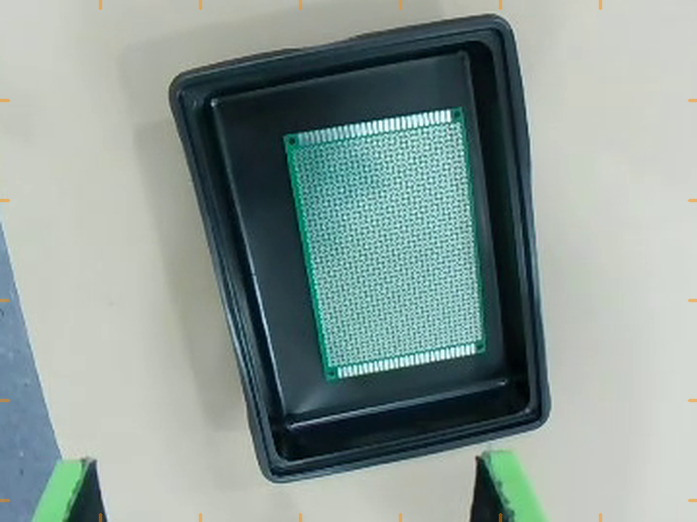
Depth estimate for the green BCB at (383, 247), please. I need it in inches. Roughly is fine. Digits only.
12

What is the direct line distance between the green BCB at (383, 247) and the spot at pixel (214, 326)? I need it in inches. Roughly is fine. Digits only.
3

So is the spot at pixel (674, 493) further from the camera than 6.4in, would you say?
Yes

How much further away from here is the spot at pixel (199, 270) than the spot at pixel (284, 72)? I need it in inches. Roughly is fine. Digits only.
2

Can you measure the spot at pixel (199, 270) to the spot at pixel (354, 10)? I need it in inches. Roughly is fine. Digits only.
5

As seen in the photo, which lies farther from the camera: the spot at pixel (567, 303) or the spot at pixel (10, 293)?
spot at pixel (10, 293)

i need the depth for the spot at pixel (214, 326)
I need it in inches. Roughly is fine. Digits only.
13

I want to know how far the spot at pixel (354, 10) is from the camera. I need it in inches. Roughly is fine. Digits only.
11

